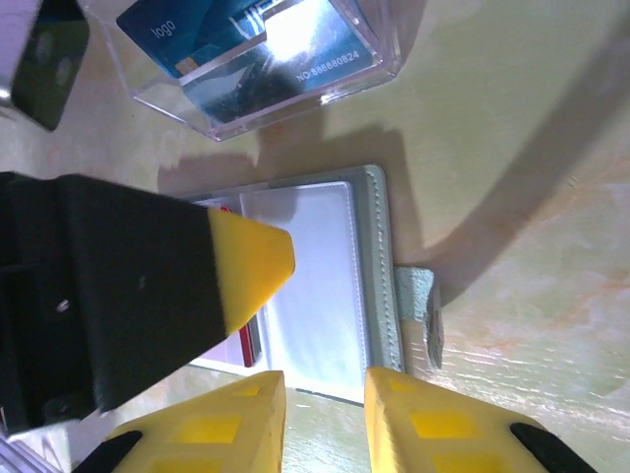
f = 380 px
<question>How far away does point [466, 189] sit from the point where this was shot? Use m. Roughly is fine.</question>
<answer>Close to 0.13 m.</answer>
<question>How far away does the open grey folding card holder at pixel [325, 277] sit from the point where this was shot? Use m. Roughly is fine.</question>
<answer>Close to 0.17 m.</answer>
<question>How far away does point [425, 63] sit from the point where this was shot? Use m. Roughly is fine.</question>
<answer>Close to 0.13 m.</answer>
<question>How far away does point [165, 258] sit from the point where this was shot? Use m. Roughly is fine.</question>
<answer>Close to 0.10 m.</answer>
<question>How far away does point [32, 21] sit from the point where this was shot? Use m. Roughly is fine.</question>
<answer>Close to 0.11 m.</answer>
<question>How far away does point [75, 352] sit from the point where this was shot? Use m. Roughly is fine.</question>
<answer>Close to 0.10 m.</answer>
